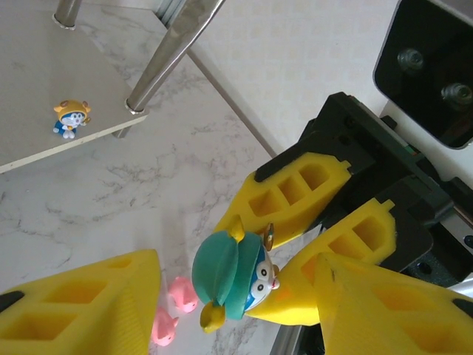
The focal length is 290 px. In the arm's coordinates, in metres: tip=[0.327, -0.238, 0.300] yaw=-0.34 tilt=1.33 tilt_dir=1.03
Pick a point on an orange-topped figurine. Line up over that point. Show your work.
Orange-topped figurine: at (70, 119)
Going straight down, the gripper lands at: (238, 266)
Error right in the picture ≈ -0.082 m
Error up in the picture ≈ 0.208 m
Picture right, in the arm's axes = (cos(yaw), sin(yaw)) = (cos(-0.34), sin(-0.34)) = (0.943, -0.333)
Picture up, in the arm's axes = (-sin(yaw), cos(yaw)) = (0.333, 0.943)
Move = error right × picture right + error up × picture up = -0.082 × (0.943, -0.333) + 0.208 × (0.333, 0.943) = (-0.008, 0.223) m
Target = tip + move = (0.327, -0.238) + (-0.008, 0.223) = (0.319, -0.015) m
Distance to move = √((-0.008)² + 0.223²) = 0.223 m
Lined up before moving (within 0.02 m)? 0.223 ≥ 0.02, so no
